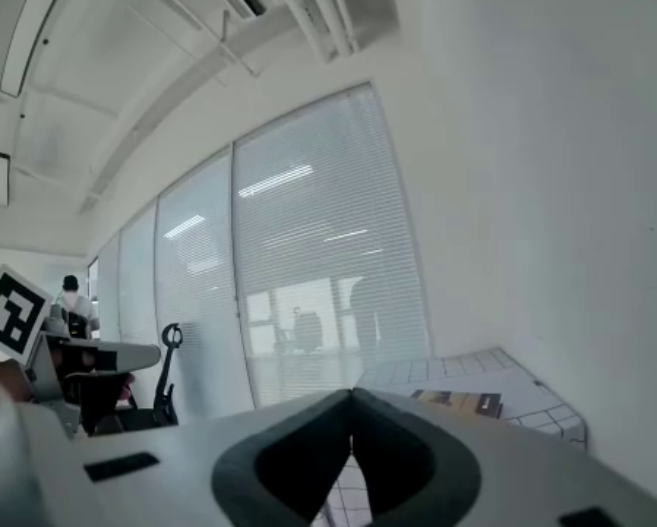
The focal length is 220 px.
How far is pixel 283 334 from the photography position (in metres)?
1.179

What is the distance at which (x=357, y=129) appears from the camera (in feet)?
3.766

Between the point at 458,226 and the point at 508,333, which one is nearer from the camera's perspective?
the point at 508,333

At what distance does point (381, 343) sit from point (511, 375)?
22.64 inches

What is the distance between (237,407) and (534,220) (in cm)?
174.6

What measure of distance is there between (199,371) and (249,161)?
1.531 meters

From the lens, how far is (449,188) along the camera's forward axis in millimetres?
899

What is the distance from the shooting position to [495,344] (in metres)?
0.737

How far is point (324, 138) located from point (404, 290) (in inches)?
38.36

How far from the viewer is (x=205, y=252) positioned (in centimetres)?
149.7

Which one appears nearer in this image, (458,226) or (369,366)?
(458,226)

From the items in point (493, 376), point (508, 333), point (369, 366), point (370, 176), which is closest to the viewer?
point (493, 376)

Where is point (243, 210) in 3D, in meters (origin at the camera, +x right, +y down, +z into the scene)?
(-0.549, -0.347, 1.395)

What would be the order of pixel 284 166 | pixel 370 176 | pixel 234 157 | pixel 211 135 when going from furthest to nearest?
pixel 211 135 → pixel 234 157 → pixel 284 166 → pixel 370 176

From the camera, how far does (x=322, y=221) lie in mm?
1160

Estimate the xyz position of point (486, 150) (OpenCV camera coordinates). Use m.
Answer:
(0.715, -0.546, 0.826)

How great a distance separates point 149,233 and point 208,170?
968mm

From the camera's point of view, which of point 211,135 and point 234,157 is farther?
point 211,135

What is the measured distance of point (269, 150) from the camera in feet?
4.524

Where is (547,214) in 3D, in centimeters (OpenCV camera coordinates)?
(45.1, -11.4, 33.1)

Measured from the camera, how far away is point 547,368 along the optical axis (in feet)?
1.173

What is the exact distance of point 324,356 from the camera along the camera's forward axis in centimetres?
107.2

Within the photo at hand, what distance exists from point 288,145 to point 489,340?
1518 millimetres
